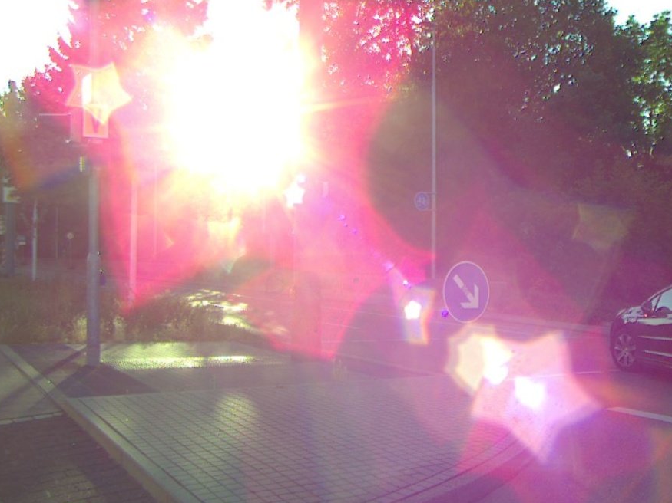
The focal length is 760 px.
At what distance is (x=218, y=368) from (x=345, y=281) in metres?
19.0

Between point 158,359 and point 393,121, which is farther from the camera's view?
point 393,121

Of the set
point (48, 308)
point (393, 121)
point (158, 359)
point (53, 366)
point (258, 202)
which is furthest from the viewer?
point (258, 202)

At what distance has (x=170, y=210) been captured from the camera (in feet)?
169

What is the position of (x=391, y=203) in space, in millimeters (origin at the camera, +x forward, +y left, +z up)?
(28227, -2081, 1738)

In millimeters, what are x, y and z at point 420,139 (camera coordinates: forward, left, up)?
(27512, -3093, 3963)

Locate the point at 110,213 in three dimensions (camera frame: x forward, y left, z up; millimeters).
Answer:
(59983, 17596, 2894)

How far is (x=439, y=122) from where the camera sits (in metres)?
26.6

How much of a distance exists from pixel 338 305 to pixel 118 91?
10447 millimetres

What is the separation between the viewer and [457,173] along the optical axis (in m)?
26.4

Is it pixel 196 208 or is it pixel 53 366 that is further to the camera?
pixel 196 208

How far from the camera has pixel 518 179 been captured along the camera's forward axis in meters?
27.2

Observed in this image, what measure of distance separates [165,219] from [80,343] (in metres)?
40.9

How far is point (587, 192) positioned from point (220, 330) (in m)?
12.5

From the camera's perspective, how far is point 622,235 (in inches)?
812

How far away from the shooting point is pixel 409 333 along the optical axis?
15.2 meters

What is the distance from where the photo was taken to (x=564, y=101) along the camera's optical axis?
25126 mm

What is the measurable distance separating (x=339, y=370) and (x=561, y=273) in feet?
45.8

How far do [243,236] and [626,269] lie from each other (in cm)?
2569

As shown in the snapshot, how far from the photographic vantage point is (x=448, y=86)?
33571 mm

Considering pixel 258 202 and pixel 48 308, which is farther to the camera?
pixel 258 202

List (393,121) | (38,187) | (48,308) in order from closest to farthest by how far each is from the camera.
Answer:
(48,308) → (38,187) → (393,121)

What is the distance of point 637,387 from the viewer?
8.93 metres
